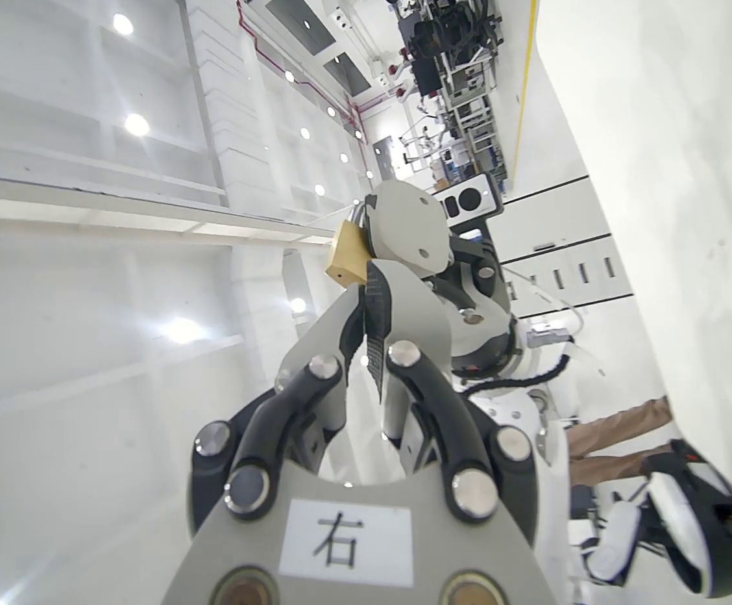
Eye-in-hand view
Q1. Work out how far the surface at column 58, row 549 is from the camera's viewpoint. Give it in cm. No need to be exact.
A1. approximately 215 cm

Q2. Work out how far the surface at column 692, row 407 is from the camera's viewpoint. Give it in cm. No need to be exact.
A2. approximately 36 cm

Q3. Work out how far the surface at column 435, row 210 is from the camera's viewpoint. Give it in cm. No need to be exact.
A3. approximately 17 cm

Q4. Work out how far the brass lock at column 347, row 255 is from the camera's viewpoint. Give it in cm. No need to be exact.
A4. approximately 15 cm

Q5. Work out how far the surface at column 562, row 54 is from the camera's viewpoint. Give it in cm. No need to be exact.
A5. approximately 35 cm

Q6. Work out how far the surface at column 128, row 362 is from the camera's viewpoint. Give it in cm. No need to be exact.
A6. approximately 285 cm

